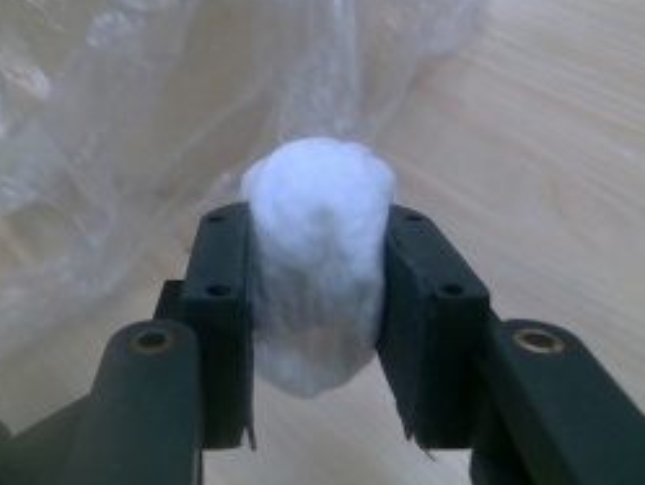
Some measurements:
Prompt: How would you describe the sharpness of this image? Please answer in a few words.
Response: Soft and somewhat blurry.

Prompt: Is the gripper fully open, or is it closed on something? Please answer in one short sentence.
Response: The gripper is closed around a soft white object.

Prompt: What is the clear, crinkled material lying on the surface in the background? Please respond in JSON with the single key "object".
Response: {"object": "plastic bag or sheet"}

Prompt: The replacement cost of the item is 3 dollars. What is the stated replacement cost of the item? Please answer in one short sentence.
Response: The stated replacement cost is 3 dollars.

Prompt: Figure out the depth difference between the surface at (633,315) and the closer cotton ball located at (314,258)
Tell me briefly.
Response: Roughly 93 mm.

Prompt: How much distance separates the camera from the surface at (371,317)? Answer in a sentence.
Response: It's about 95 mm away.

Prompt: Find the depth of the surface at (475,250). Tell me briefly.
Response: Approximately 201 mm.

